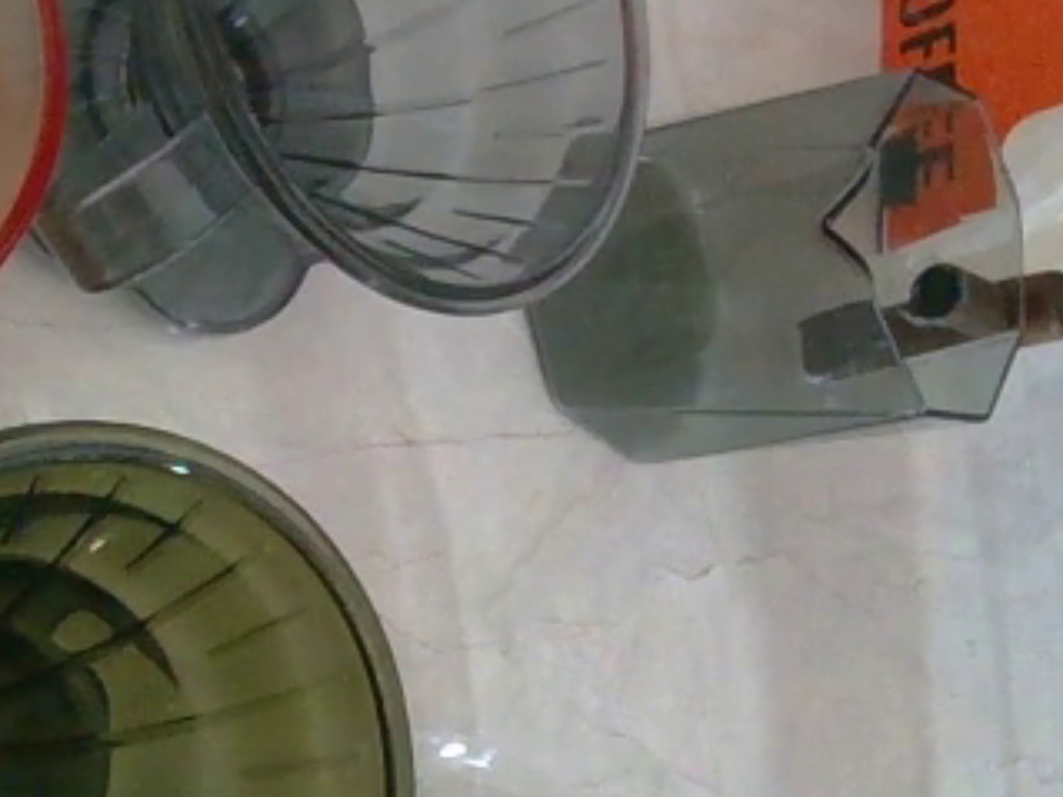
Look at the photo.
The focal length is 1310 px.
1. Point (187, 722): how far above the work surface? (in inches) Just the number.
2.0
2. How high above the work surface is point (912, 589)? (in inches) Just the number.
0.0
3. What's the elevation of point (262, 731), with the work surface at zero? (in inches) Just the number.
2.5
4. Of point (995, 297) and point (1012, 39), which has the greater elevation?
point (995, 297)
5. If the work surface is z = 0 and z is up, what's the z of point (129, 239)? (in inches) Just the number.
2.7
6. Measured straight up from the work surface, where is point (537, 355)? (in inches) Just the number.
0.0
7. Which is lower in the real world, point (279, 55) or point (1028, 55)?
point (279, 55)
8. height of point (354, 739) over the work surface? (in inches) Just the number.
3.0
